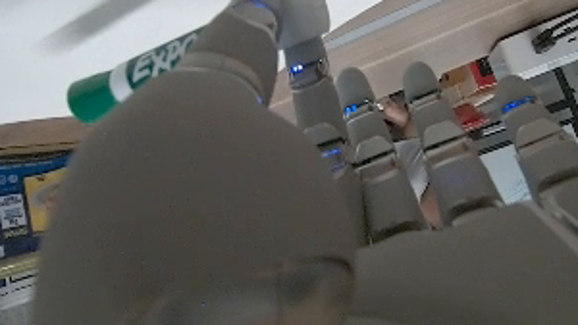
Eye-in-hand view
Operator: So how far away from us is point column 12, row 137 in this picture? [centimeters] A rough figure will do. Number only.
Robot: 32
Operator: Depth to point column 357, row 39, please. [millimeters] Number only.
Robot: 351
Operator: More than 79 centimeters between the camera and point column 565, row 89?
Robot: yes
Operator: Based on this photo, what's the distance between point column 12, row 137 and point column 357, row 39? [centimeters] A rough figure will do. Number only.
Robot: 27
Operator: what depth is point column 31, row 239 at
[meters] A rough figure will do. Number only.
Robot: 0.33
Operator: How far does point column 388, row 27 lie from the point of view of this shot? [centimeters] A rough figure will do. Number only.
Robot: 35
